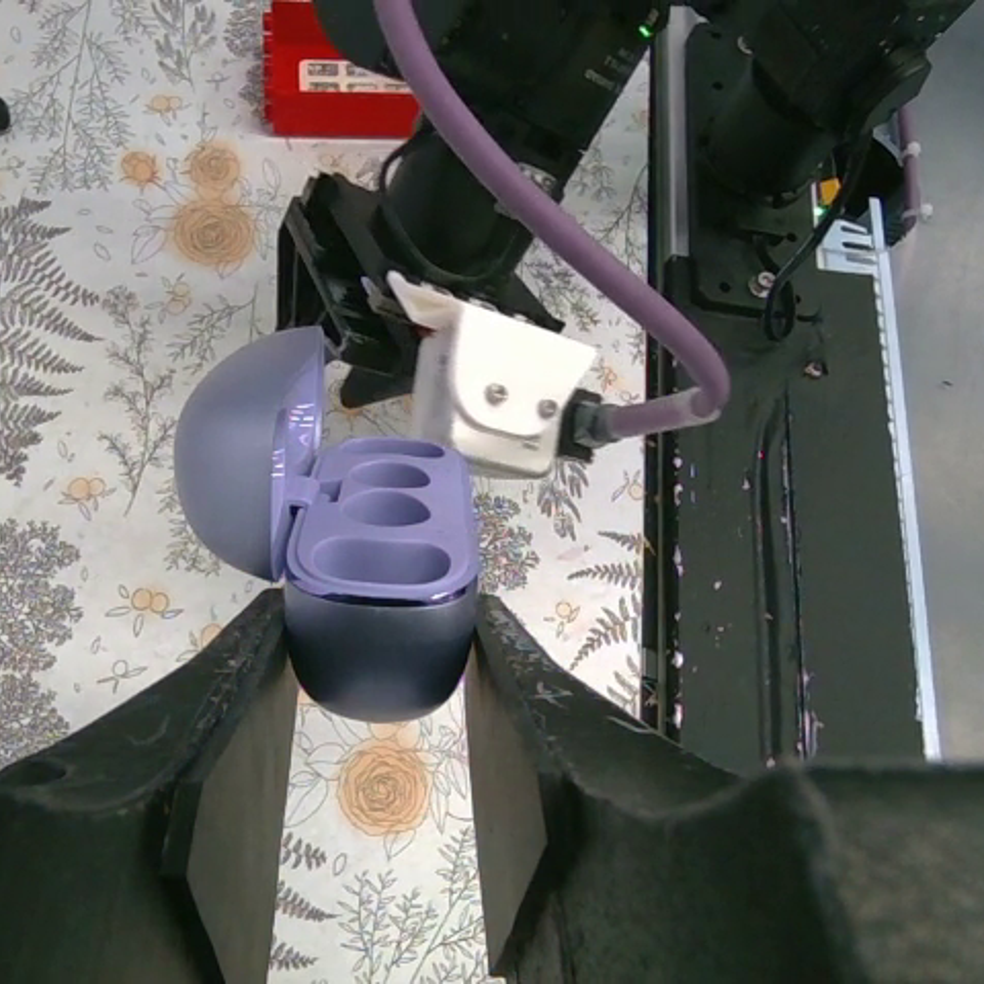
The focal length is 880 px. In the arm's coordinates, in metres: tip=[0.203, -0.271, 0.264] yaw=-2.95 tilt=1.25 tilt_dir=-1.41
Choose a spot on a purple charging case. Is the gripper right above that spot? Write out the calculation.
Purple charging case: at (341, 521)
Where the gripper would land: (378, 612)
Error right in the picture ~ -0.008 m
Error up in the picture ~ 0.007 m
Picture right, in the arm's axes = (cos(yaw), sin(yaw)) = (cos(-2.95), sin(-2.95)) = (-0.982, -0.190)
Picture up, in the arm's axes = (-sin(yaw), cos(yaw)) = (0.190, -0.982)
Move = error right * picture right + error up * picture up = -0.008 * (-0.982, -0.190) + 0.007 * (0.190, -0.982) = (0.009, -0.005) m
New position = tip + move = (0.203, -0.271) + (0.009, -0.005) = (0.212, -0.276) m
Length of the move = sqrt(0.009**2 + (-0.005)**2) = 0.010 m
Lined up (within 0.02 m)? 0.010 < 0.02, so yes
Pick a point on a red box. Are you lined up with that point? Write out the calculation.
Red box: at (335, 101)
Where the gripper would land: (378, 612)
Error right in the picture ~ -0.009 m
Error up in the picture ~ 0.334 m
Picture right, in the arm's axes = (cos(yaw), sin(yaw)) = (cos(-2.95), sin(-2.95)) = (-0.982, -0.190)
Picture up, in the arm's axes = (-sin(yaw), cos(yaw)) = (0.190, -0.982)
Move = error right * picture right + error up * picture up = -0.009 * (-0.982, -0.190) + 0.334 * (0.190, -0.982) = (0.072, -0.326) m
New position = tip + move = (0.203, -0.271) + (0.072, -0.326) = (0.275, -0.597) m
Length of the move = sqrt(0.072**2 + (-0.326)**2) = 0.334 m
Lined up (within 0.02 m)? 0.334 >= 0.02, so no
